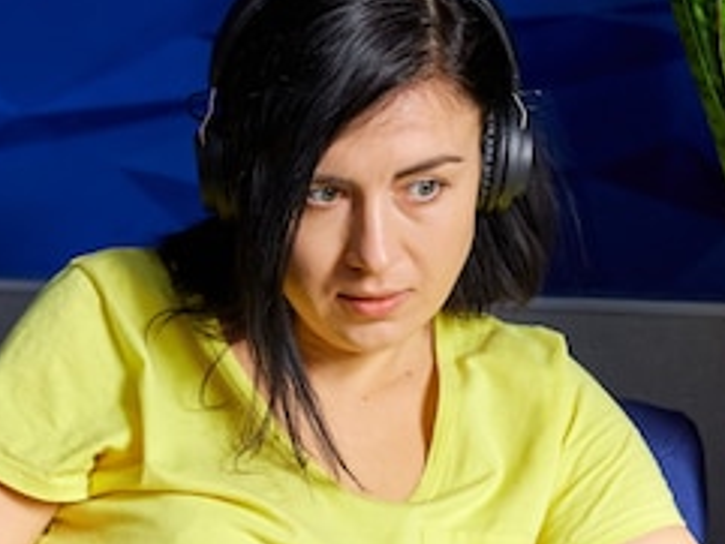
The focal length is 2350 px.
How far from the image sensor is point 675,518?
1693 millimetres

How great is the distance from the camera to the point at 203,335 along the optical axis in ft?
5.45

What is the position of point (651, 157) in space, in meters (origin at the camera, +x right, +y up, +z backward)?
(0.25, 0.10, -2.06)

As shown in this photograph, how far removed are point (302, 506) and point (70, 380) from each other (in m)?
0.18

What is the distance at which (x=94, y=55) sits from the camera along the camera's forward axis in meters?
2.27

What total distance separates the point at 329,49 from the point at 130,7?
0.74 m

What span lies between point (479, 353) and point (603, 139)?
1.30 feet

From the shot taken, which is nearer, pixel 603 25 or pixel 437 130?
pixel 437 130

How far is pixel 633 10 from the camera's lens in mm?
2052

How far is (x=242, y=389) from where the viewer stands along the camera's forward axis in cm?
164

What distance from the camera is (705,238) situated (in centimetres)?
205

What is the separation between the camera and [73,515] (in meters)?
1.62

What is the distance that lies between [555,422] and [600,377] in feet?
1.36

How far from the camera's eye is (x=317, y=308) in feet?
5.21

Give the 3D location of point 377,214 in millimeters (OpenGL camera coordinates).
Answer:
(10, 37, -1545)

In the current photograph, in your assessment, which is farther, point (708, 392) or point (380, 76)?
point (708, 392)

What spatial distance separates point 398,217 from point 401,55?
108 mm

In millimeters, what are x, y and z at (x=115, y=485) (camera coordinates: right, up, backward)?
(-171, -148, -1620)

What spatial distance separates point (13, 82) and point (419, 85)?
820mm

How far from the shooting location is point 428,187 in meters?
1.59
